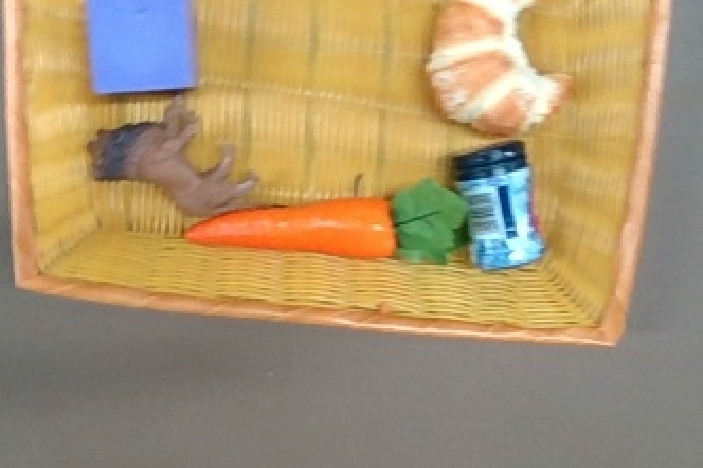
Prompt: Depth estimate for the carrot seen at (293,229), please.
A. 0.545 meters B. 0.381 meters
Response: A. 0.545 meters

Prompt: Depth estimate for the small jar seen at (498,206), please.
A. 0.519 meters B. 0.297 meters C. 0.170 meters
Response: A. 0.519 meters

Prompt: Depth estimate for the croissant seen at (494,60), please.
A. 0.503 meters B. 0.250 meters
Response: A. 0.503 meters

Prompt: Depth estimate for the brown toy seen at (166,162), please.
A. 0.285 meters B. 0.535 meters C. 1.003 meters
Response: B. 0.535 meters

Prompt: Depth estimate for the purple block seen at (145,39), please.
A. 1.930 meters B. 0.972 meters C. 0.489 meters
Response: C. 0.489 meters

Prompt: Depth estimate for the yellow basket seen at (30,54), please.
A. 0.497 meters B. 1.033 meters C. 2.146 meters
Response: A. 0.497 meters

